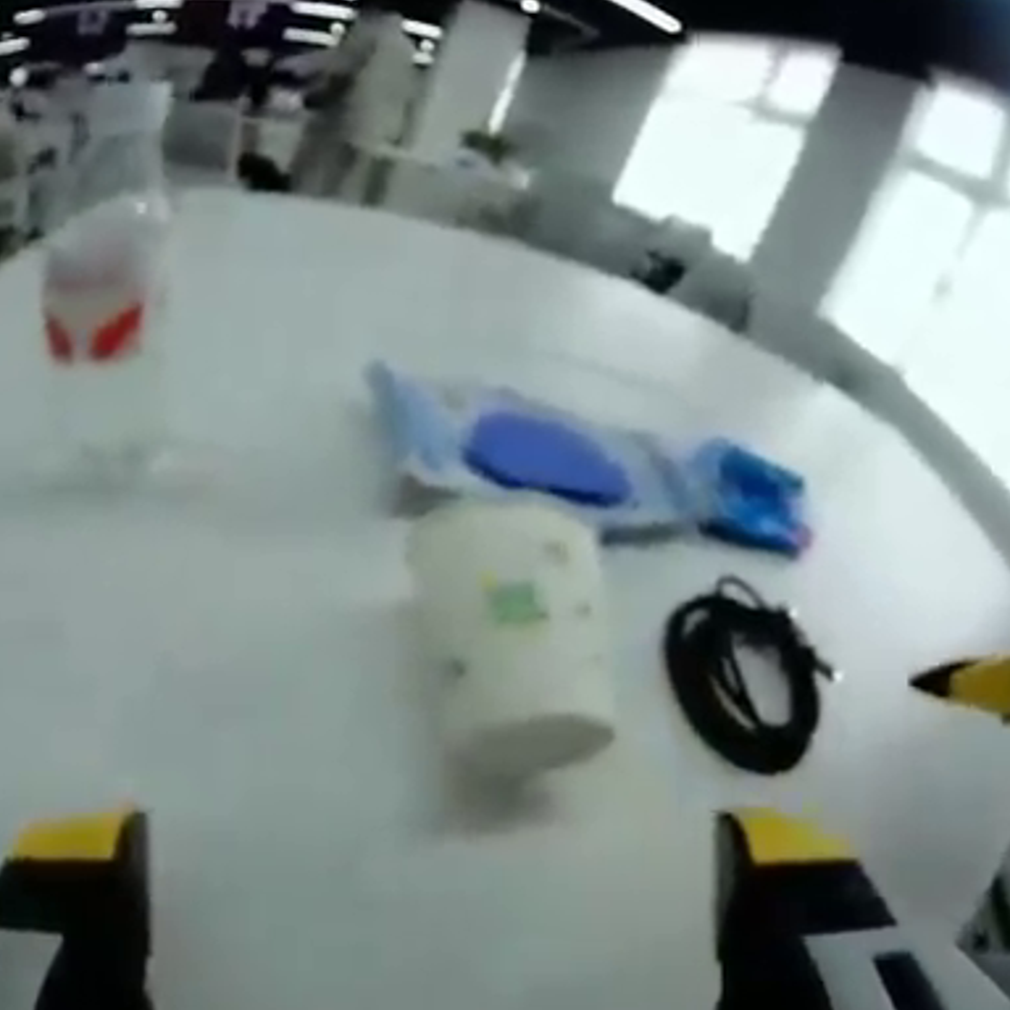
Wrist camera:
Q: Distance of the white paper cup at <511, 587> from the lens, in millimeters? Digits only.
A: 171
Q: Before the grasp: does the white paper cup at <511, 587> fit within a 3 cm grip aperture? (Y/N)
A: N
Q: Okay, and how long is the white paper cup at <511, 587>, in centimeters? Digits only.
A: 9.0
